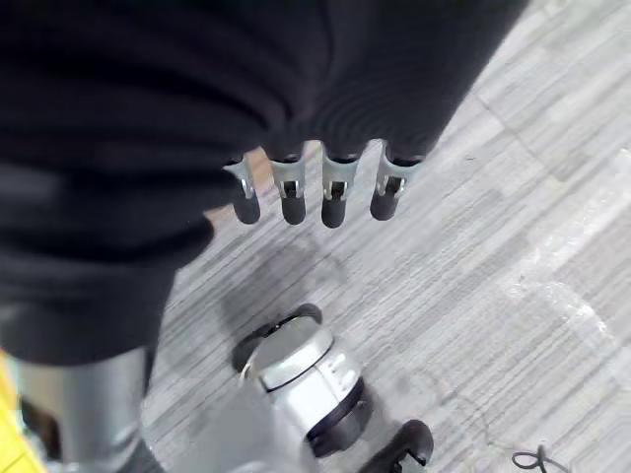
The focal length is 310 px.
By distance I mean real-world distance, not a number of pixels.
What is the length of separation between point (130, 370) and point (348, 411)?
23.7cm

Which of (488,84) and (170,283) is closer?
(170,283)

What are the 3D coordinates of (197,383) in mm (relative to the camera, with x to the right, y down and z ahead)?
(-194, 249, 589)

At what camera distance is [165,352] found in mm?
596

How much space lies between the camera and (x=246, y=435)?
0.235 m

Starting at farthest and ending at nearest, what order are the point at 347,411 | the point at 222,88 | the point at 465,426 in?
the point at 465,426 → the point at 347,411 → the point at 222,88

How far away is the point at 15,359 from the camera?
61 mm

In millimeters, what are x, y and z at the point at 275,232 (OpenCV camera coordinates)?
(-50, -37, 603)

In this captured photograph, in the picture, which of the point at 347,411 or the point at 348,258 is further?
the point at 348,258

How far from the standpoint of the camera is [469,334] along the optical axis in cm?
56.9

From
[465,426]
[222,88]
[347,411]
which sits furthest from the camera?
[465,426]

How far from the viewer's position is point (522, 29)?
1.949 feet

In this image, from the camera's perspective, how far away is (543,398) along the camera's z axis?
0.552 m

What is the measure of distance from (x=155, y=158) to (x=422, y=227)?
0.588 m

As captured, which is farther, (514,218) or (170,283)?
(514,218)

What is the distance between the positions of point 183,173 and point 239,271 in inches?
21.70

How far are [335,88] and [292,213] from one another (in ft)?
0.407

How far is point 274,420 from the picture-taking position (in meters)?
0.243

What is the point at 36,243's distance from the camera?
0.168 ft

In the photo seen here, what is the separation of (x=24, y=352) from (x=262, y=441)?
0.686 ft

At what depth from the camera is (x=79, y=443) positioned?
2.91 inches

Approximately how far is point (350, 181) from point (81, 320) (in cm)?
13.2

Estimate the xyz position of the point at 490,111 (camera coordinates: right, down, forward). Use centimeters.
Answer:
(35.4, -26.1, 58.9)
